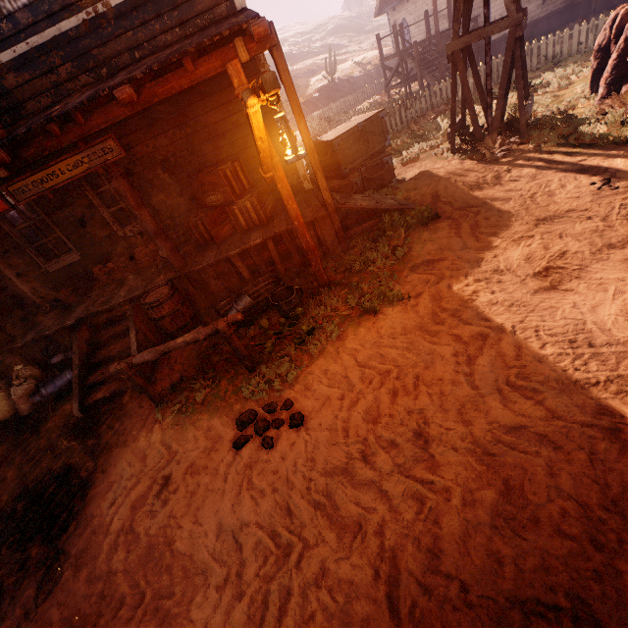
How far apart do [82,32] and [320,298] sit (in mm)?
6109

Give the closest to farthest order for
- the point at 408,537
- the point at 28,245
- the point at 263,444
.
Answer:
the point at 408,537, the point at 263,444, the point at 28,245

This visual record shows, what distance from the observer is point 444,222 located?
5.85 metres

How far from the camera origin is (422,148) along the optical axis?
10188mm

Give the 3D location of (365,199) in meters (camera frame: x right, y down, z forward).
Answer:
(1.09, -2.43, 6.66)

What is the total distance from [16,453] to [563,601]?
23.8ft

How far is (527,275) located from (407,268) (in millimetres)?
1678

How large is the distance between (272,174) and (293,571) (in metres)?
4.36

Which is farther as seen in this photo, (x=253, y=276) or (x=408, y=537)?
(x=253, y=276)

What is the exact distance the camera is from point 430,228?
5.89 meters

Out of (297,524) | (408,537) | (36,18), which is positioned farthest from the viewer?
(36,18)

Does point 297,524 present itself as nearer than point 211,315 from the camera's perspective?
Yes

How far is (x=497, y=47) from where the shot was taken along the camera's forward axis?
18641 mm

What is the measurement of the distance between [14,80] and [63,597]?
25.9 feet

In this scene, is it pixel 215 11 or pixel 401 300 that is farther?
pixel 215 11

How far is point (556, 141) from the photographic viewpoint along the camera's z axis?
680 cm

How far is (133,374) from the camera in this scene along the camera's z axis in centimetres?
434

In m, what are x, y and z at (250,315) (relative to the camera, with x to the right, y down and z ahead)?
(-1.10, 0.03, 5.45)

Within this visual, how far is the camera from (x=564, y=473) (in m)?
2.37

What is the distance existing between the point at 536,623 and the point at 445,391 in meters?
1.72

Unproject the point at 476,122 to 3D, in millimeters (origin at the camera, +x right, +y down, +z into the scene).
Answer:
(4000, -4725, 7734)

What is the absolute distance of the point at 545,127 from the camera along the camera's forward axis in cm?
755

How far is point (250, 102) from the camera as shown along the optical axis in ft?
10.0
